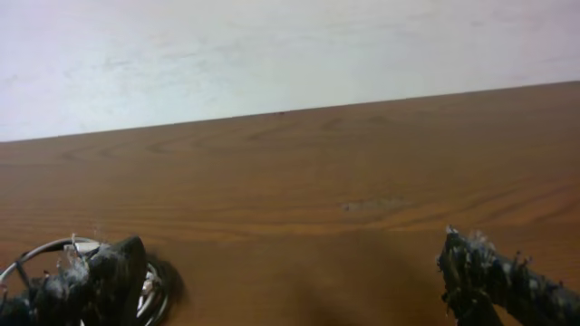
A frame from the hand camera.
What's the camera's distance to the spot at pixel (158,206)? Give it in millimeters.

400 millimeters

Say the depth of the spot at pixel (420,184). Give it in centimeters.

36.3 centimeters

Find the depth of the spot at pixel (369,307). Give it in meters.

0.244 meters

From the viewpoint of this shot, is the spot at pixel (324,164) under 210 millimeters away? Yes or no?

No

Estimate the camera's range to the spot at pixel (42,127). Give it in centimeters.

67.2 centimeters

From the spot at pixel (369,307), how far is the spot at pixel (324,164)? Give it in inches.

8.7 inches

